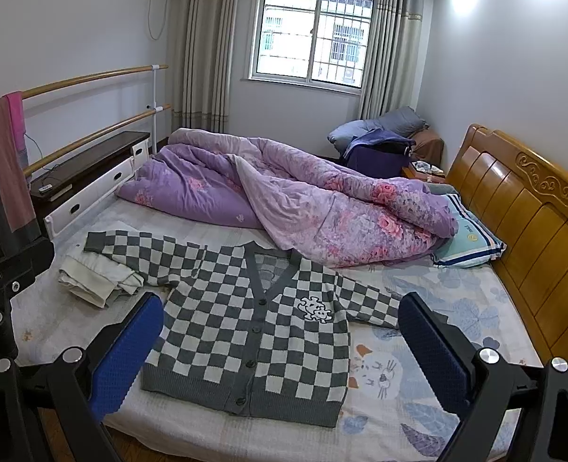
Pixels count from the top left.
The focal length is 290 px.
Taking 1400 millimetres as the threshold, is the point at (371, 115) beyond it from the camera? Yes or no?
Yes
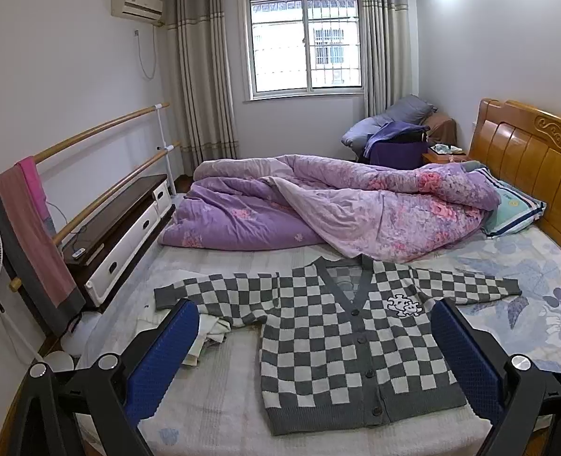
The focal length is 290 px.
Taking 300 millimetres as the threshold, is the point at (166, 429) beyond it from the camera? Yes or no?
Yes
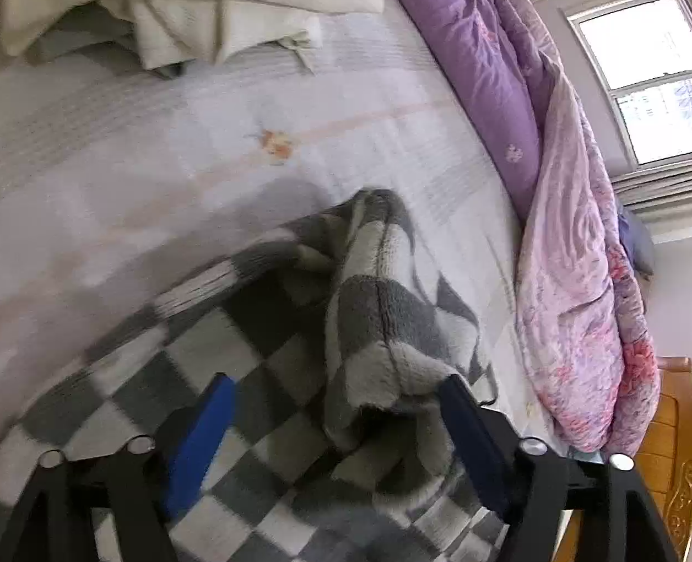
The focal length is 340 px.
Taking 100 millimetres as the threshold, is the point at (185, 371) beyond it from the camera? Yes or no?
Yes
